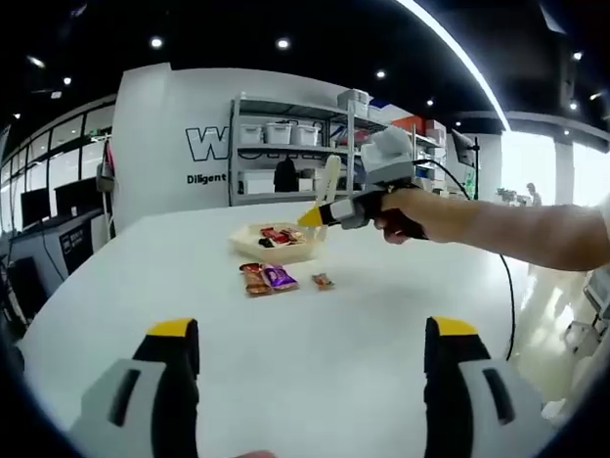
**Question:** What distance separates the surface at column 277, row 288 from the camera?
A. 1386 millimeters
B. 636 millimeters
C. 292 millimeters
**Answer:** C. 292 millimeters

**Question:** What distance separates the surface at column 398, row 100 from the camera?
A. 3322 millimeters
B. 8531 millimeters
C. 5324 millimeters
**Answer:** A. 3322 millimeters

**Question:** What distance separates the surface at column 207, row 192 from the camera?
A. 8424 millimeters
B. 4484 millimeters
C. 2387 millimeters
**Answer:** C. 2387 millimeters

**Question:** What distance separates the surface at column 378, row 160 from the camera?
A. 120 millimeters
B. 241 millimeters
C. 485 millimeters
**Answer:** B. 241 millimeters

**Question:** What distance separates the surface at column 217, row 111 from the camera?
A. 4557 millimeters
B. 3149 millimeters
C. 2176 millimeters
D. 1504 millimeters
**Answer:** C. 2176 millimeters

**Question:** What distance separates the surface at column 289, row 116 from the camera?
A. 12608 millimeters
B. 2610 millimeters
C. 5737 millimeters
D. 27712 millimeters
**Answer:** B. 2610 millimeters

